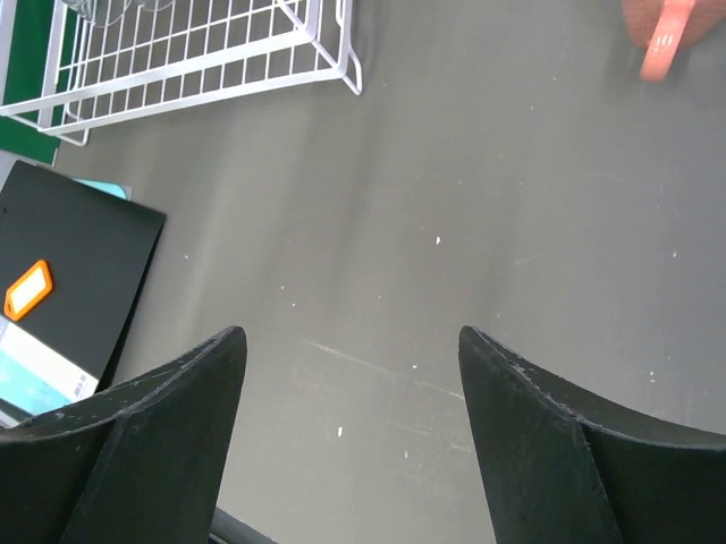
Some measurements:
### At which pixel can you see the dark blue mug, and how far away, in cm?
not in this picture

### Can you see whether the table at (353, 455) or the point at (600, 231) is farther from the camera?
the table at (353, 455)

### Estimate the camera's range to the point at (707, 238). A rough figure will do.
around 30 centimeters

